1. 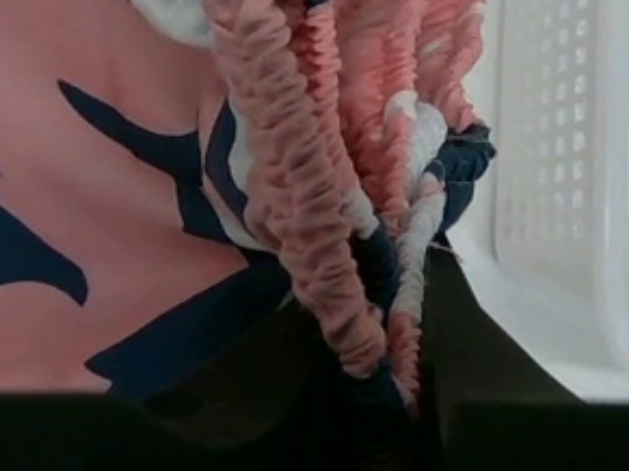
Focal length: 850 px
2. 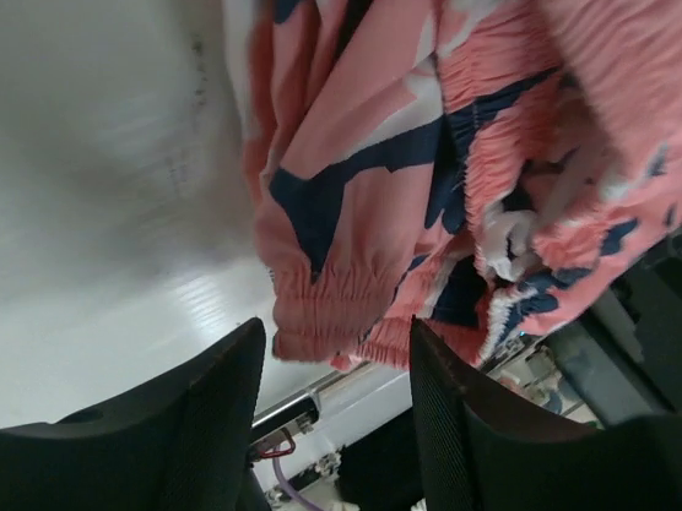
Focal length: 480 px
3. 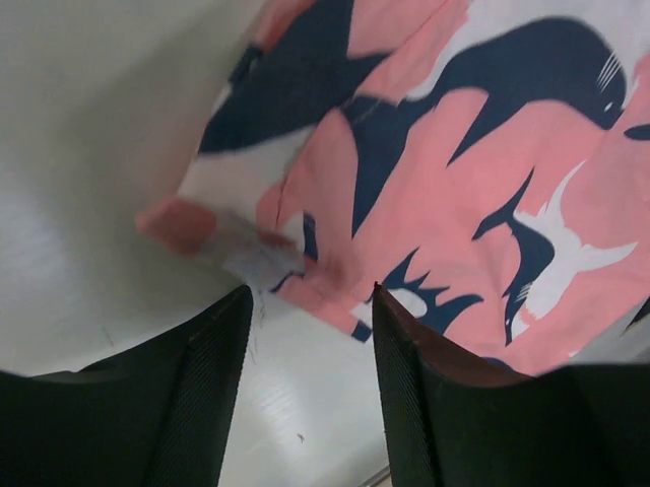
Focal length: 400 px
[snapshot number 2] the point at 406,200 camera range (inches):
4.8
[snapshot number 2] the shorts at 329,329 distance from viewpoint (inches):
5.3
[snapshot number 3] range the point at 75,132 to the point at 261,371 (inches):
5.2
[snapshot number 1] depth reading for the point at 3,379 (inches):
10.3
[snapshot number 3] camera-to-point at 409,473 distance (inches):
3.1
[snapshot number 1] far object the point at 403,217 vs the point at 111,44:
point at 111,44
